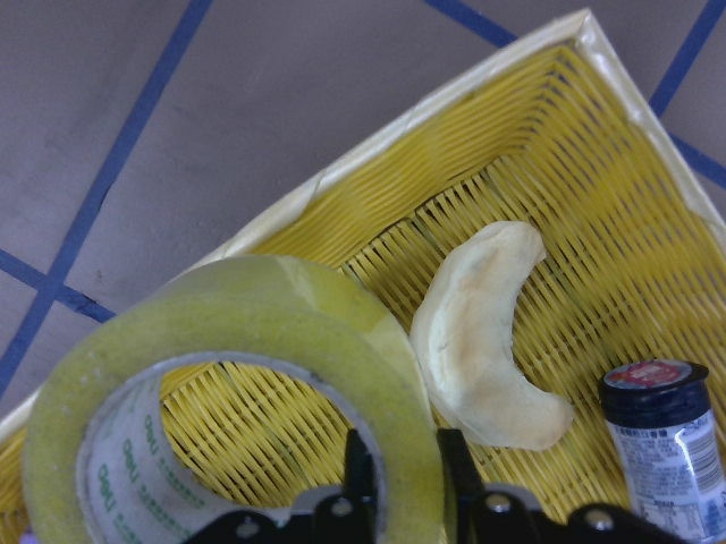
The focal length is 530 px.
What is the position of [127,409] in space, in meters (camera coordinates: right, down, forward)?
(-0.067, 0.039, 0.150)

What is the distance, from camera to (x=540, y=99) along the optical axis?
23.5 cm

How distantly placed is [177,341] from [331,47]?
210mm

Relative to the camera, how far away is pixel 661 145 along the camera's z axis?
20.7 centimetres

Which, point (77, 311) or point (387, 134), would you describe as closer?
point (387, 134)

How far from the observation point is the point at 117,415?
13.8 centimetres

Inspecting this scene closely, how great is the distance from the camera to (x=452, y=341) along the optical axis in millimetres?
241

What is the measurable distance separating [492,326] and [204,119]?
0.183 metres

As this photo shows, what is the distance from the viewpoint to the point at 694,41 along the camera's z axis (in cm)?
27.8

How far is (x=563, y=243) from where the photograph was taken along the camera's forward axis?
277 millimetres

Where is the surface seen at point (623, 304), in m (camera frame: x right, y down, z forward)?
(0.136, 0.016, 0.275)

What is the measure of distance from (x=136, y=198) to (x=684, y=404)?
287 millimetres

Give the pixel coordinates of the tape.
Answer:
[227, 364]

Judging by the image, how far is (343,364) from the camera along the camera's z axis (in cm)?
11.7

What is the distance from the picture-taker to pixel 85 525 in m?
0.127

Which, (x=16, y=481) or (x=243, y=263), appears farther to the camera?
(x=16, y=481)

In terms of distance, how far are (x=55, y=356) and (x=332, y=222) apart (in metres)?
0.179

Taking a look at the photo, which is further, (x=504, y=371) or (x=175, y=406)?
(x=175, y=406)
